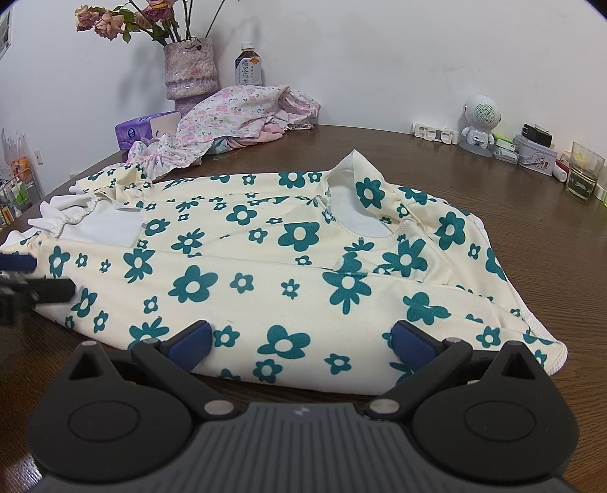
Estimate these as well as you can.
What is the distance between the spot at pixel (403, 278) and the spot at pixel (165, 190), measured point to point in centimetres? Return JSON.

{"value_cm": 27.8}

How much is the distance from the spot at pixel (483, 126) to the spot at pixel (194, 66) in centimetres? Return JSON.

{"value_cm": 65.6}

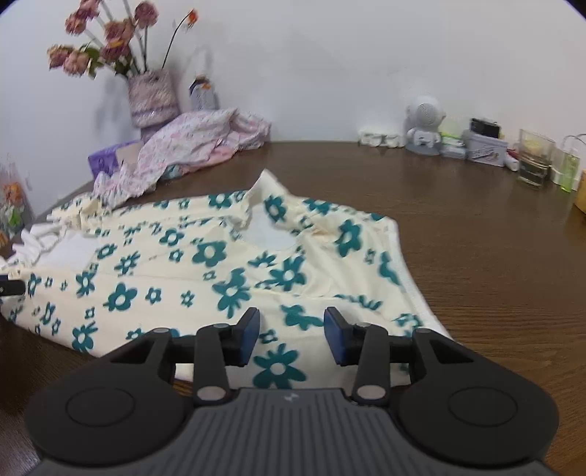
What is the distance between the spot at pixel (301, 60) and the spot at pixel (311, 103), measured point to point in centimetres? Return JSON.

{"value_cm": 11.4}

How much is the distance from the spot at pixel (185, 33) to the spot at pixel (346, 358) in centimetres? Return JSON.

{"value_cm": 82.3}

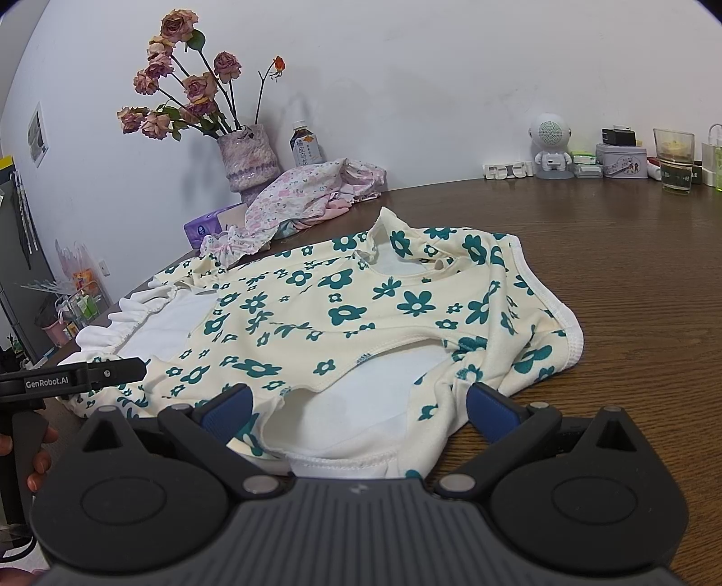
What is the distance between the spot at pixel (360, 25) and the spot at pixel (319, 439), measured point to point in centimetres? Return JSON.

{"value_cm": 80.2}

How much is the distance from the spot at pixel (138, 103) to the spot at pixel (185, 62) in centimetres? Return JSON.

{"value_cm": 32.4}

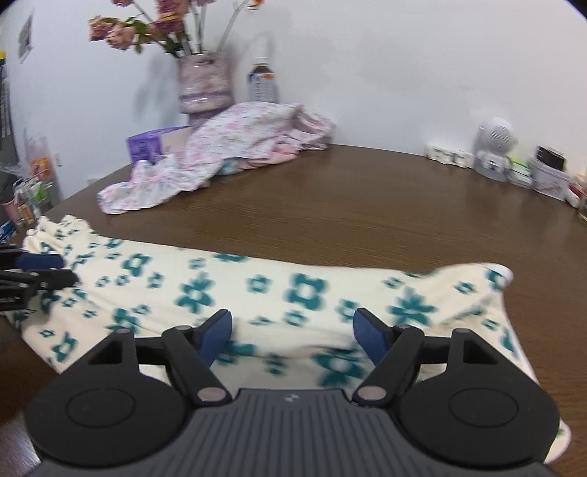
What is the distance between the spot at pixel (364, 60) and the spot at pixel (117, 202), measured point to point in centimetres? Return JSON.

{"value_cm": 55.8}

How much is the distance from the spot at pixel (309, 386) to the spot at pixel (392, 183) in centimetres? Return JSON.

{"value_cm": 34.4}

